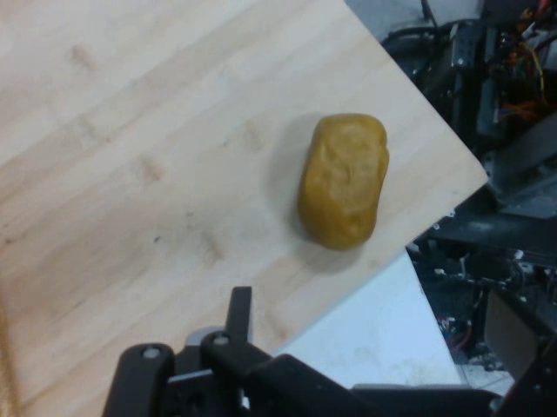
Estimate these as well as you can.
Operator: How far does the yellow-brown potato extend at its longest, in centimetres? Round it. Just the number.
Robot: 9
Operator: The yellow-brown potato less wide than 10 centimeters? (yes/no)
Robot: Yes
Operator: distance from camera to the yellow-brown potato, in centimetres? Round it. Just the number.
Robot: 33
